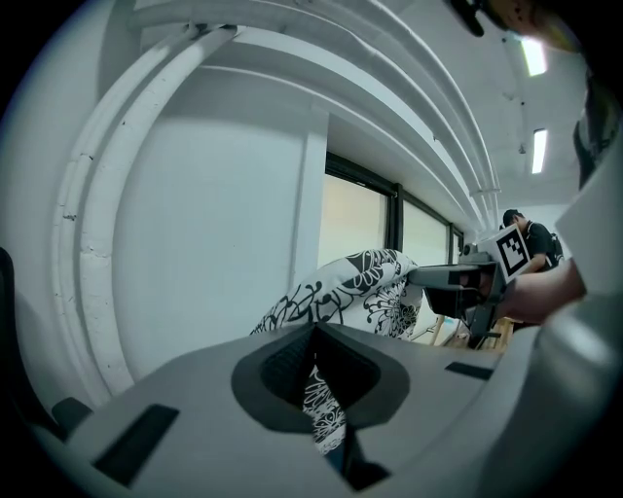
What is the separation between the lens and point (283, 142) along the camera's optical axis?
1.667 feet

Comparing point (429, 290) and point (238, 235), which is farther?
point (238, 235)

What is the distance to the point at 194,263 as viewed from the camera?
39.4 cm

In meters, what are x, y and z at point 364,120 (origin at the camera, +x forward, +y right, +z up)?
(0.688, 0.321, 0.791)

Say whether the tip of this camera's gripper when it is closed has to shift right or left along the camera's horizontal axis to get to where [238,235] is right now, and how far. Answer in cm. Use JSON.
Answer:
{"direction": "left", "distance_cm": 24.7}

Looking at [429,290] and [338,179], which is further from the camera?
[338,179]

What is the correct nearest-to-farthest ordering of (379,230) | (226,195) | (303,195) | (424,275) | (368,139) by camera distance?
(424,275) < (226,195) < (303,195) < (368,139) < (379,230)

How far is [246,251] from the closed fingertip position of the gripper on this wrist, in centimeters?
42.4

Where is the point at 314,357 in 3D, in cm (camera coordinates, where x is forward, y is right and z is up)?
(9.9, 0.3, -8.3)

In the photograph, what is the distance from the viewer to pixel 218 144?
40.8cm

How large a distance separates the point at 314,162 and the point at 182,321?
77.2 cm

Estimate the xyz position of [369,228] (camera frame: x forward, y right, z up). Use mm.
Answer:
(1149, 474, 182)

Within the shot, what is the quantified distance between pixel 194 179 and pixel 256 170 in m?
0.217

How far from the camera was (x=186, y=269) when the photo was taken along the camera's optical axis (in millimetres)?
383

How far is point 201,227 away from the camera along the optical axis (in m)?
0.402

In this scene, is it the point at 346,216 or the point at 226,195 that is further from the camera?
the point at 346,216

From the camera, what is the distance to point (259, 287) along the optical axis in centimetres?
48.3

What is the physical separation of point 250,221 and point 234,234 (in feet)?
0.234

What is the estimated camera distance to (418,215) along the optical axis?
4.812ft

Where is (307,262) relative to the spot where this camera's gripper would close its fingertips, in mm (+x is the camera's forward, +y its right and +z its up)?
(436, -24, 9)

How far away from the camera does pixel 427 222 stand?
158.5cm

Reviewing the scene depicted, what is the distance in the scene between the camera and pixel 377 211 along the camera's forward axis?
118.7 centimetres

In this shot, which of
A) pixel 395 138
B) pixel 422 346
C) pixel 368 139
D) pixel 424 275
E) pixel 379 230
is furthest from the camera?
pixel 379 230

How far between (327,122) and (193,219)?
2.386 ft

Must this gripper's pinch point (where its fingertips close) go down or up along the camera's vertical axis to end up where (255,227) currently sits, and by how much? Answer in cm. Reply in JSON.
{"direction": "up", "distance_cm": 13.2}

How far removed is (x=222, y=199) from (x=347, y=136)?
2.578ft

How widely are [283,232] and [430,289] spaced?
1.488 feet
